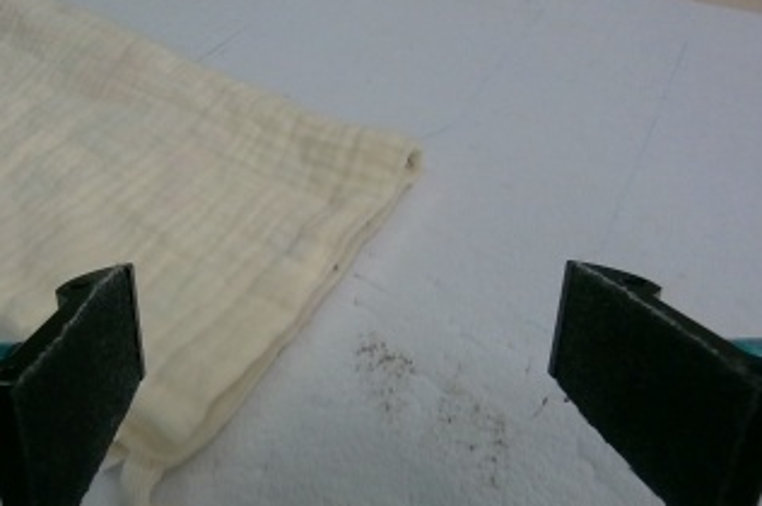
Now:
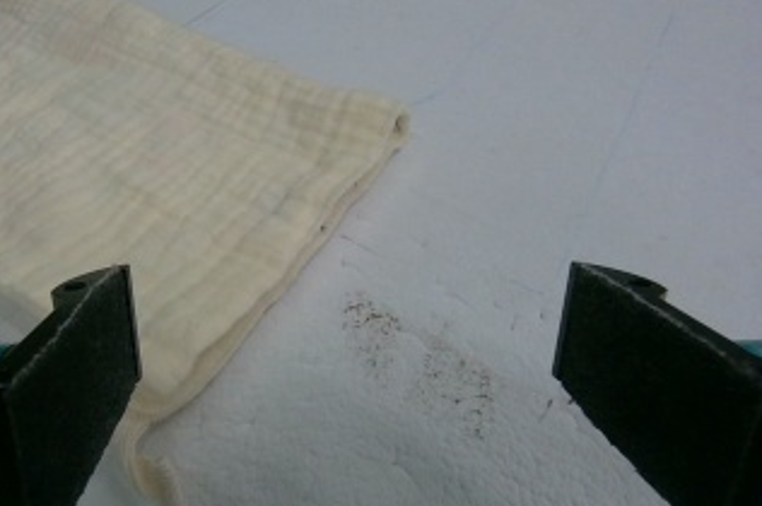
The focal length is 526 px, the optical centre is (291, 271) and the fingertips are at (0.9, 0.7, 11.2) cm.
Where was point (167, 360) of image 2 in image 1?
[181, 407]
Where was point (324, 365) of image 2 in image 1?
[337, 408]
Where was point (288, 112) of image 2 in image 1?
[300, 148]
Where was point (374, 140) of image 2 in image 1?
[387, 177]
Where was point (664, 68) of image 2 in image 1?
[679, 97]
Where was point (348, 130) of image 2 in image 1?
[361, 167]
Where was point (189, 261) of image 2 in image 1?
[202, 303]
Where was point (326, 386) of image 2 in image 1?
[339, 431]
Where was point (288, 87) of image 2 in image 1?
[300, 124]
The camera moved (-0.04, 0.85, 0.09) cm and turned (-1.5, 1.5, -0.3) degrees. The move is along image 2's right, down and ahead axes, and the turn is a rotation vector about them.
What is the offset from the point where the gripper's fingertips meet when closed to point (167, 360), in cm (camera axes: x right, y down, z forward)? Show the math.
Match in image 1: (181, 407)
Lens distortion: small
With the camera's turn undone = (181, 407) rotated by (1.5, -1.5, 0.3) degrees = (167, 393)
Shift in y = 393 - 360 = 33 px
Pixels from centre = 393 - 271 = 122 px
Depth = (focal length × move down - pixels from centre × move ahead) / shift = (526 × 0.85 - 122 × 0.09) / 33 = (447.1 - 10.98) / 33 = 436.12 / 33 = 13.2 cm
Right of the camera = (x - centre x) × depth / focal length = (167 - 291) × 13.2 / 526 = -3.1 cm
Down from the camera = (y - centre y) × depth / focal length = (360 - 271) × 13.2 / 526 = 2.2 cm
Offset = (right, down, depth) - fingertips = (-3.1, 2.2, 13.2) - (0.9, 0.7, 11.2) = (-4.0, 1.5, 2.0) cm
Would the fingertips close on that exact spot? no
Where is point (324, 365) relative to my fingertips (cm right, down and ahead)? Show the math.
Match in image 1: (337, 408)
Lens distortion: small
With the camera's turn undone = (337, 408) rotated by (1.5, -1.5, 0.3) degrees = (322, 393)
Shift in y = 393 - 365 = 28 px
Pixels from centre = 393 - 271 = 122 px
Depth = (focal length × move down - pixels from centre × move ahead) / shift = (526 × 0.85 - 122 × 0.09) / 28 = (447.1 - 10.98) / 28 = 436.12 / 28 = 15.6 cm
Right of the camera = (x - centre x) × depth / focal length = (324 - 291) × 15.6 / 526 = 1.0 cm
Down from the camera = (y - centre y) × depth / focal length = (365 - 271) × 15.6 / 526 = 2.8 cm
Offset = (right, down, depth) - fingertips = (1.0, 2.8, 15.6) - (0.9, 0.7, 11.2) = (0.1, 2.1, 4.4) cm
Would the fingertips close on that exact spot? no
